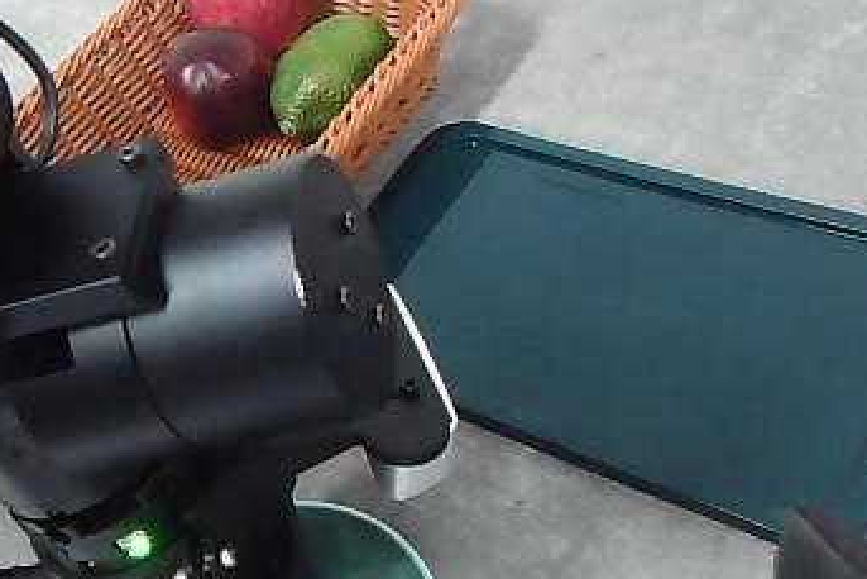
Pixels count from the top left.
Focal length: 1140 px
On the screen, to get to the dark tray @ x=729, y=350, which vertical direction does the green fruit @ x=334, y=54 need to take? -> down
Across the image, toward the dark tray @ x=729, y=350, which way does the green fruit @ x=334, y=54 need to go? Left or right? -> right
